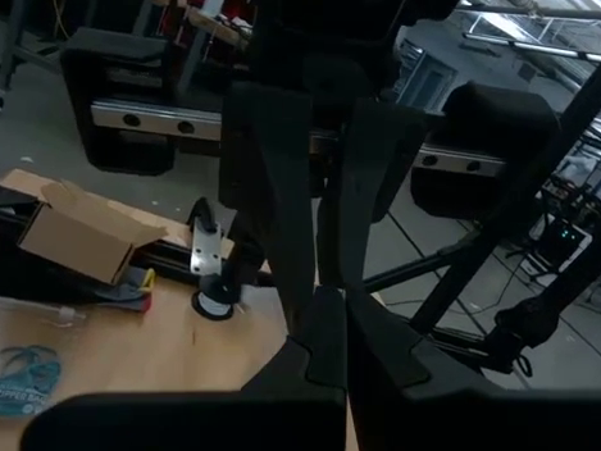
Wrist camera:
Question: Depth to the spot at <527, 60>, please. (in cm)
Answer: 479.5 centimetres.

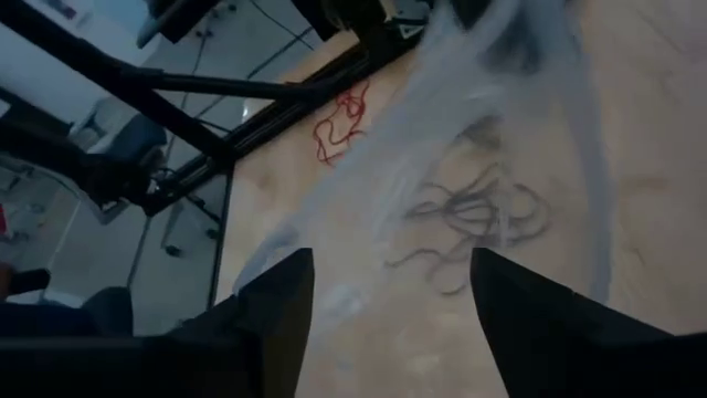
Question: Depth to the spot at <162, 186>, please. (in cm)
Answer: 79.3 centimetres.

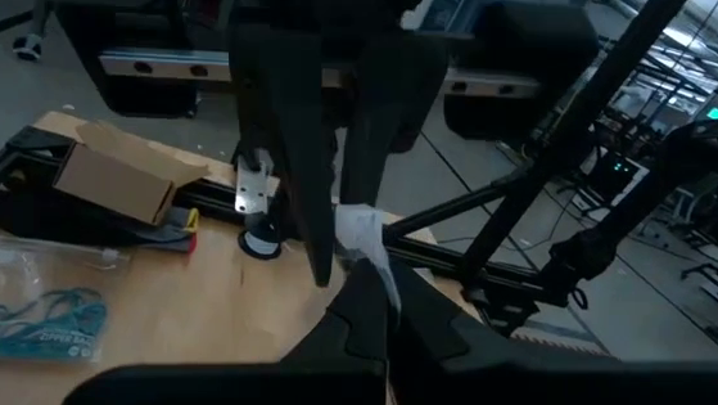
Question: Depth to the spot at <12, 52>, please. (in cm)
Answer: 224.0 centimetres.

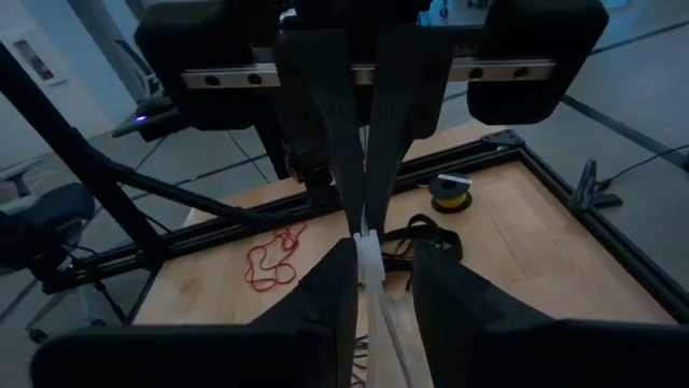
Question: Depth to the spot at <114, 104>, please. (in cm)
Answer: 427.6 centimetres.

